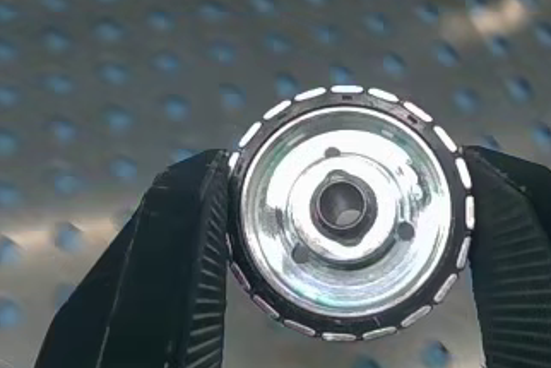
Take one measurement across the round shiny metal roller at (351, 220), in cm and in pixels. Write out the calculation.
Actual size ~ 3.6 cm
Edge pixels: (351, 86), (351, 339)
Size in pixels = 339 - 86 = 253 px
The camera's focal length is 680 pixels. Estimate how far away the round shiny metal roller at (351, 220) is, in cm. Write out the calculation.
Depth = focal length * actual size / size in pixels = 680 * 3.6 / 253 = 9.7 cm
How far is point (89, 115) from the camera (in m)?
0.200
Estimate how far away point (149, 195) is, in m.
0.083
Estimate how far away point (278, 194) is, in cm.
9.7
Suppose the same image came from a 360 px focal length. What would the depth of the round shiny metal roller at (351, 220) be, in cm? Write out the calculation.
Depth = focal length * actual size / size in pixels = 360 * 3.6 / 253 = 5.1 cm
